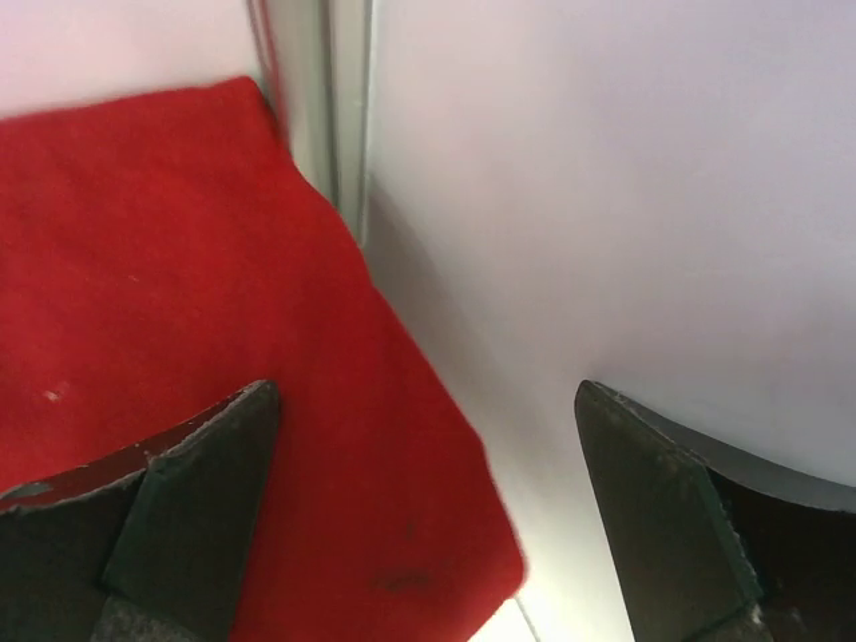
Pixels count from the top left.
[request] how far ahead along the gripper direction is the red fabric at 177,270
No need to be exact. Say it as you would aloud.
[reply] Three centimetres.
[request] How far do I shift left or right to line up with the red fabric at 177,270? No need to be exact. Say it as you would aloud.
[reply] Left eight centimetres.
